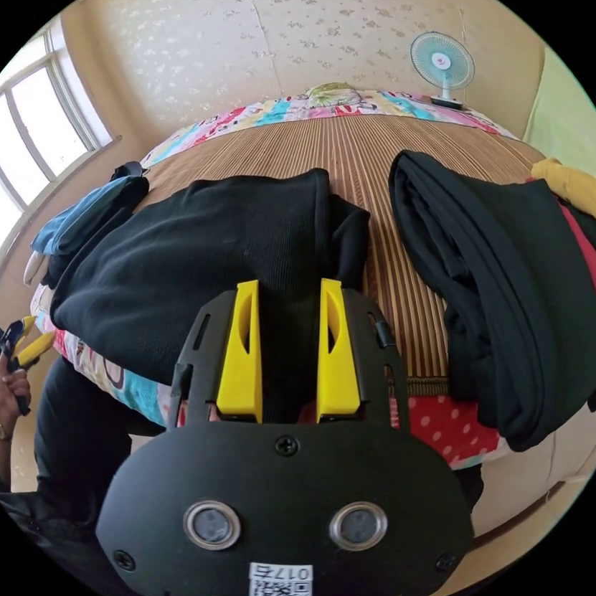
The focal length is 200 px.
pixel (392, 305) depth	0.179 m
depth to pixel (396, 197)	0.229 m
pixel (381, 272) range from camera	0.199 m
